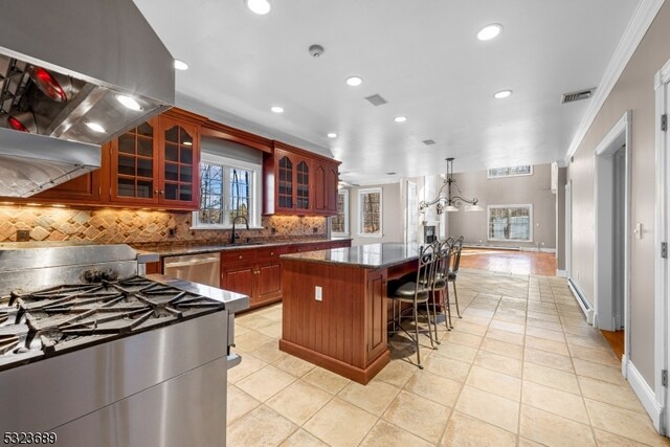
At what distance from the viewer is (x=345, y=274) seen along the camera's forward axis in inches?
89.7

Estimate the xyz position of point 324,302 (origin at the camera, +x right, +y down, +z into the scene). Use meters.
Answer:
(-0.09, 0.67, 2.41)

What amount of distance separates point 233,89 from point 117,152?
4.38 feet

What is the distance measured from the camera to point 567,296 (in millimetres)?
4605

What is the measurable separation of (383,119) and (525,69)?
1.72m

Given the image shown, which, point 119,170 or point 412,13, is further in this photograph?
point 119,170

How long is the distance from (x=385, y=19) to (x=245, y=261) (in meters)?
3.01

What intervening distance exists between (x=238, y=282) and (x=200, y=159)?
5.31 ft

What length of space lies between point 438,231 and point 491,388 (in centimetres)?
1091

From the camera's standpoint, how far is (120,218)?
310cm

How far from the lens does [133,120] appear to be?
1067 millimetres

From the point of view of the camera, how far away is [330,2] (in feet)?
6.05

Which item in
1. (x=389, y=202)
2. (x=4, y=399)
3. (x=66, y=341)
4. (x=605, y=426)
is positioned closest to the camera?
(x=4, y=399)

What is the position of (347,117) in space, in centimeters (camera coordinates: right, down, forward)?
(17, -146, 389)

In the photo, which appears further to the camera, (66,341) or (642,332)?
(642,332)

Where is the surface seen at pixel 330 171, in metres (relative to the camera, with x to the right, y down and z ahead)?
(-0.09, -1.05, 5.65)

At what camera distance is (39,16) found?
23.7 inches

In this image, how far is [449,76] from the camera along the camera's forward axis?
2.79 metres

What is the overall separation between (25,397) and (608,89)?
4.34 m

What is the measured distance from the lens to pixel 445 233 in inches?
536

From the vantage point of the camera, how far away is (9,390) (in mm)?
602

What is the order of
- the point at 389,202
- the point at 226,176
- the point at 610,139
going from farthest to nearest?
the point at 389,202, the point at 226,176, the point at 610,139
